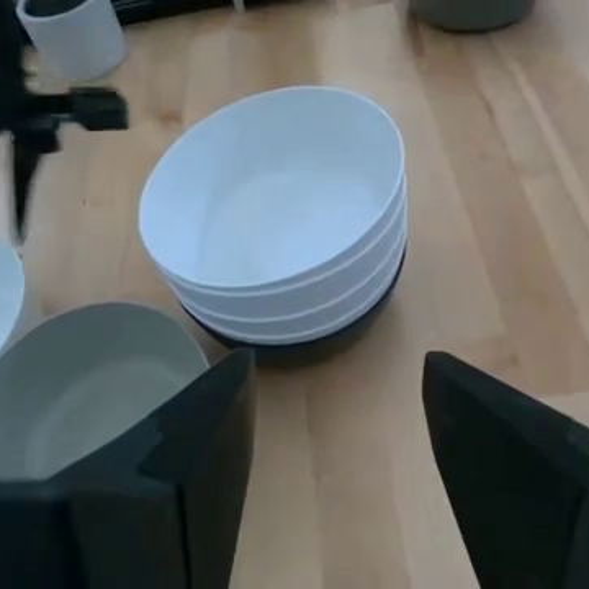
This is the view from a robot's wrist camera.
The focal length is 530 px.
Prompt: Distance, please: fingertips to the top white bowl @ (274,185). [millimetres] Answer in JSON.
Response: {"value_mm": 273}

